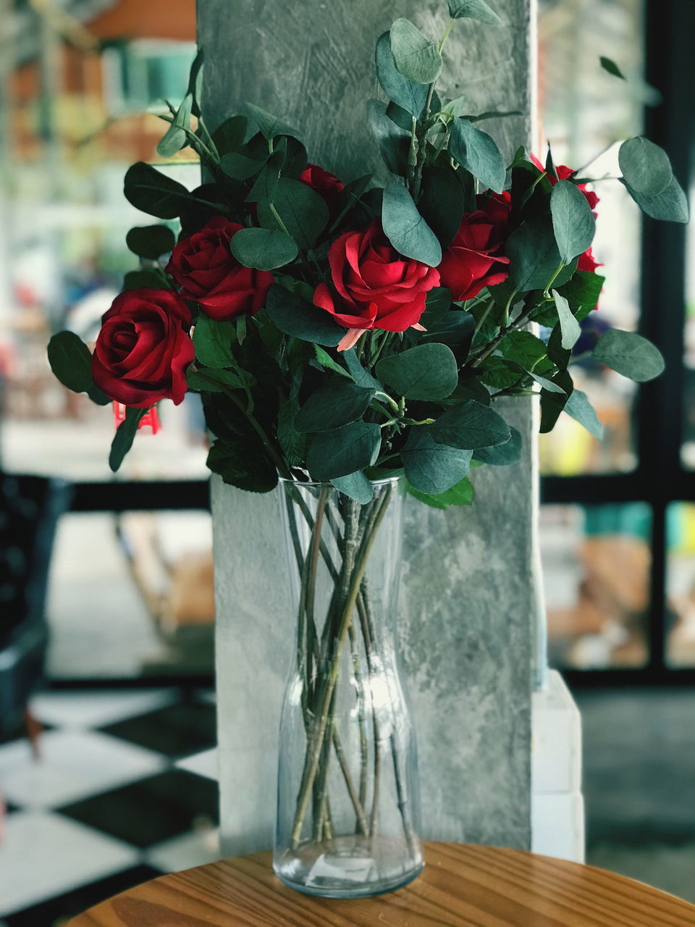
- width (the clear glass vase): 8.8cm
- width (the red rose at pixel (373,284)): 7.0cm
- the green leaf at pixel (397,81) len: 5.4cm
